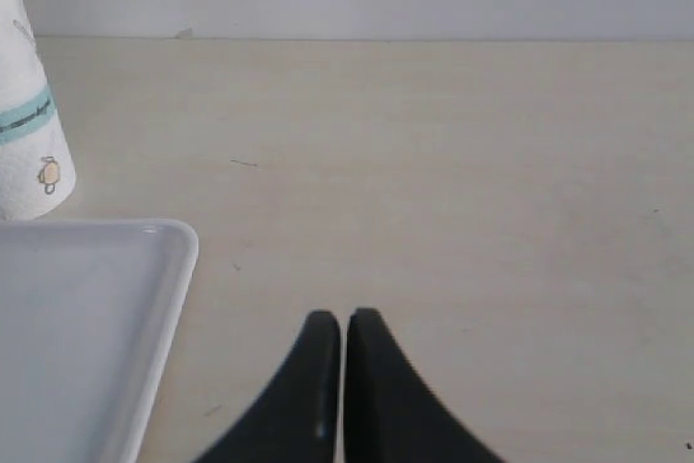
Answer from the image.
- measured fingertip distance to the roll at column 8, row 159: 35.2 cm
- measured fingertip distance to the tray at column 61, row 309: 28.9 cm
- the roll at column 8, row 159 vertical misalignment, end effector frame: down: 5.0 cm
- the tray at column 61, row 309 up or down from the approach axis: down
